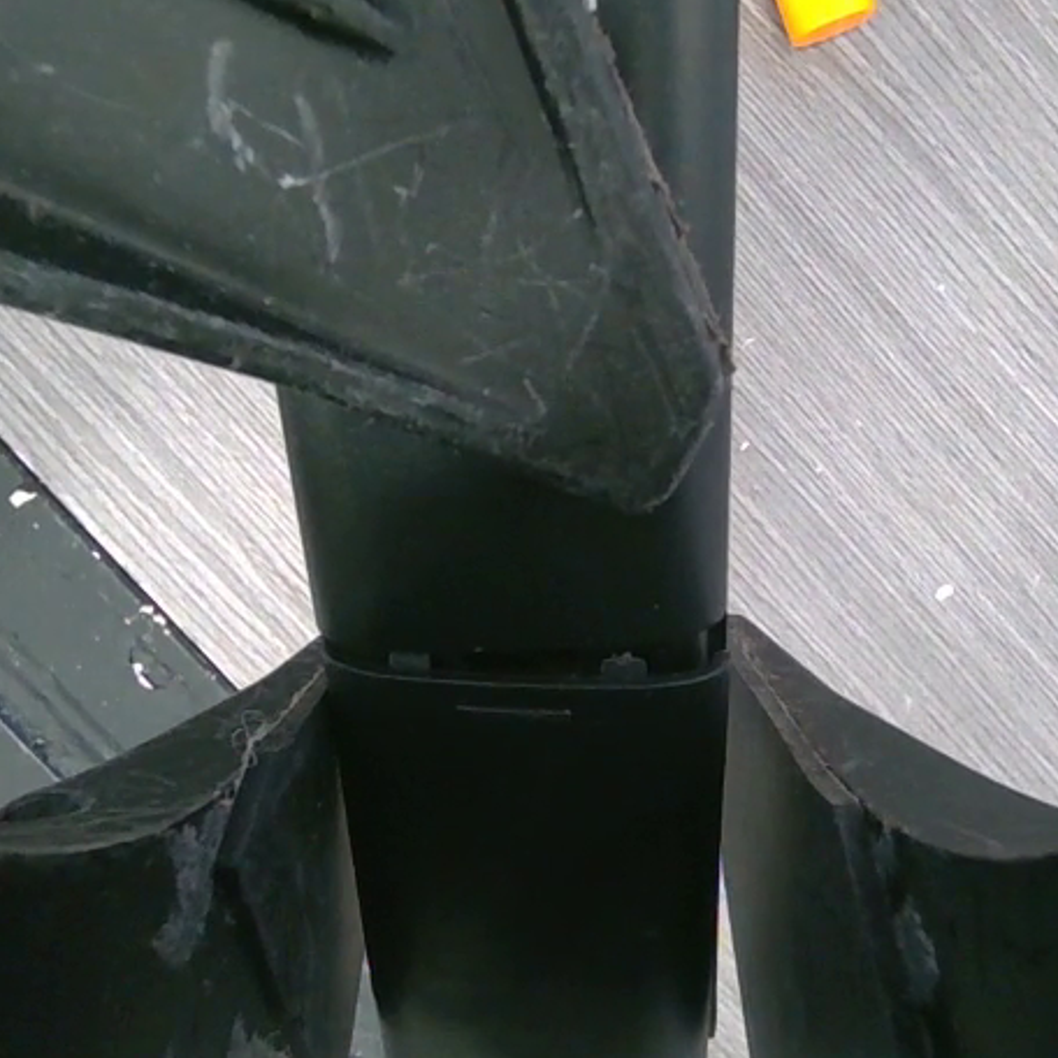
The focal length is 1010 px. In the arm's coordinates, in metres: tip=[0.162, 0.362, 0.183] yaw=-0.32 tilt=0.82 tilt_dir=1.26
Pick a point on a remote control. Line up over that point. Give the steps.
Remote control: at (511, 541)
Where the gripper would land: (551, 631)
Error right in the picture ≈ -0.002 m
Error up in the picture ≈ 0.017 m
Picture right, in the arm's axes = (cos(yaw), sin(yaw)) = (cos(-0.32), sin(-0.32)) = (0.949, -0.315)
Picture up, in the arm's axes = (-sin(yaw), cos(yaw)) = (0.315, 0.949)
Move = error right × picture right + error up × picture up = -0.002 × (0.949, -0.315) + 0.017 × (0.315, 0.949) = (0.003, 0.017) m
Target = tip + move = (0.162, 0.362) + (0.003, 0.017) = (0.165, 0.379) m
Distance to move = √(0.003² + 0.017²) = 0.017 m
Lined up already (within 0.02 m)? 0.017 < 0.02, so yes
